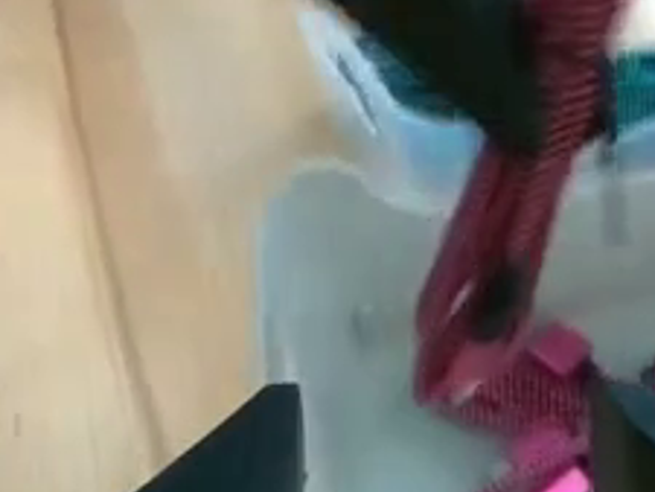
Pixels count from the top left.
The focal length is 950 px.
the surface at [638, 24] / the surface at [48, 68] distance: 255 mm
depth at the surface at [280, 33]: 424 mm
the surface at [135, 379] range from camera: 312 mm
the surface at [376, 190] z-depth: 262 mm
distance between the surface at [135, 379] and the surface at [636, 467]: 242 mm
